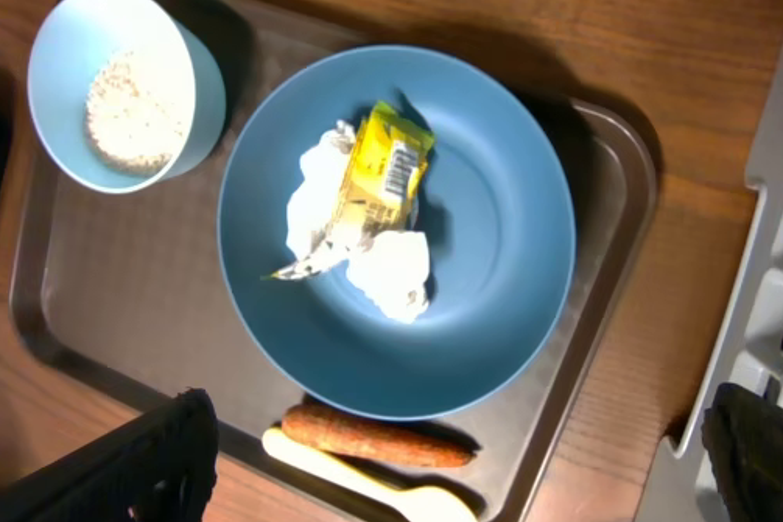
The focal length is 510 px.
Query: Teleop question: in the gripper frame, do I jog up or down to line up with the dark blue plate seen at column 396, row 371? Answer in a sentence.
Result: In the tool frame, pointing straight at the dark blue plate seen at column 396, row 371 requires the gripper to move down.
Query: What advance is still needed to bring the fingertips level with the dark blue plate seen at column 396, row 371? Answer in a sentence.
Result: Only counting the approach direction, the dark blue plate seen at column 396, row 371 is forward of the fingertip plane by 179 mm.
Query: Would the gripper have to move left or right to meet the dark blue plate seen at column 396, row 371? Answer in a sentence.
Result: With the gripper as reference, the dark blue plate seen at column 396, row 371 sits to the left.
